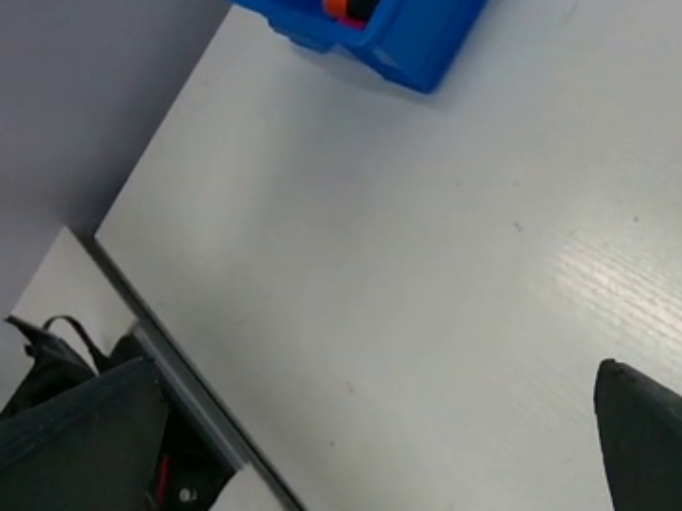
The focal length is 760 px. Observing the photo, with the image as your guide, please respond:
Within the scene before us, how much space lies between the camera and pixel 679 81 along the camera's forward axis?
436mm

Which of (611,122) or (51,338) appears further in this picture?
(51,338)

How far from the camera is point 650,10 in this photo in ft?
1.518

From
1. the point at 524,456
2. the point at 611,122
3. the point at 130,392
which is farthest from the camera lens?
the point at 611,122

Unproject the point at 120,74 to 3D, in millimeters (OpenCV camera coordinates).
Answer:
(-221, -182, 790)

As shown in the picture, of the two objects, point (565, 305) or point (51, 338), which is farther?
point (51, 338)

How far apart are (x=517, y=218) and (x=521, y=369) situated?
0.098 metres

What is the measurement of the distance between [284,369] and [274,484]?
0.085m

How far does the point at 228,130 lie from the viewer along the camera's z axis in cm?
71.1

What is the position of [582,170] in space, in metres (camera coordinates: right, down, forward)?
(0.150, -0.052, 0.459)

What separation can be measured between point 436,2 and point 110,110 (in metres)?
0.414

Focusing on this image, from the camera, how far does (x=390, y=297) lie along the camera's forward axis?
52.7 cm

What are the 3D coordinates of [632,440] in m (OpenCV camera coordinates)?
(0.048, 0.030, 0.120)

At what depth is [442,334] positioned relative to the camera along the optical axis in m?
0.490

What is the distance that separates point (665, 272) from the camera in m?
0.406

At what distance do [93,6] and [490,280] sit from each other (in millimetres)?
494

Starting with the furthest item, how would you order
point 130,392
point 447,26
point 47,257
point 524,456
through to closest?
point 47,257, point 447,26, point 524,456, point 130,392

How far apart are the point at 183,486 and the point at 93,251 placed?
0.306m

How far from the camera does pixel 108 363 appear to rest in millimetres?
699

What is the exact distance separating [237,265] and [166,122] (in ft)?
0.712

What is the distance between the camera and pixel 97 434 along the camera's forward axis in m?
0.122

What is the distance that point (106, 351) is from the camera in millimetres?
717

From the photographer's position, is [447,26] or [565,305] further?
[447,26]
